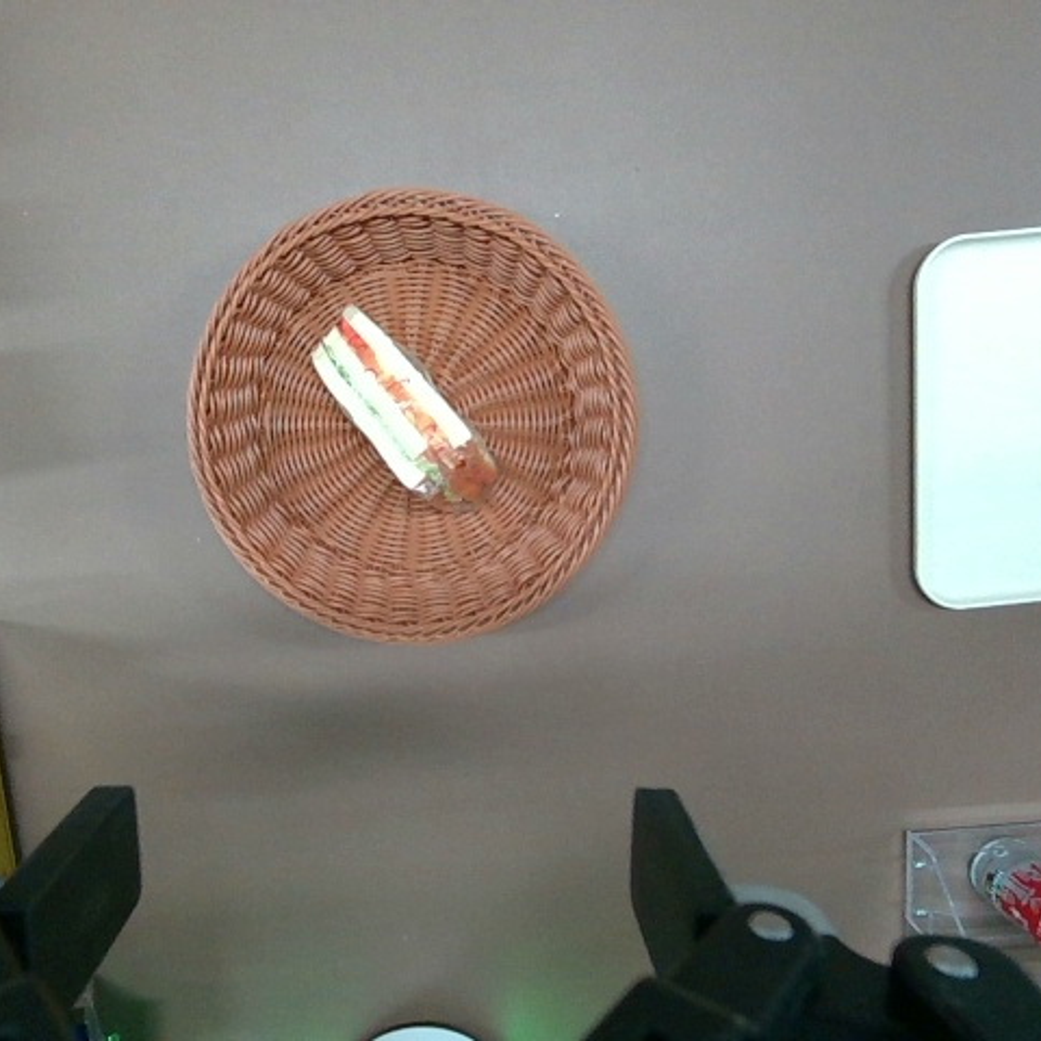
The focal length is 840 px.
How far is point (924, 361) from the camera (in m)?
0.594
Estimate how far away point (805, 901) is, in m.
0.664
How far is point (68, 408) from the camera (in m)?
0.602
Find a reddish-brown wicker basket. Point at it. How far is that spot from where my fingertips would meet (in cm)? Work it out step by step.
Where the fingertips would meet: at (392, 801), depth: about 16.3 cm
Reddish-brown wicker basket: at (499, 313), depth: about 57.6 cm
Ahead = object depth - fingertip depth = 57.6 - 16.3 = 41.3 cm
Right of the fingertips: about 4.3 cm
Down from the fingertips: about -20.2 cm
Total distance = sqrt(ahead^2 + right^2 + down^2) = sqrt(41.3^2 + 4.3^2 + (-20.2)^2) = 46.2 cm
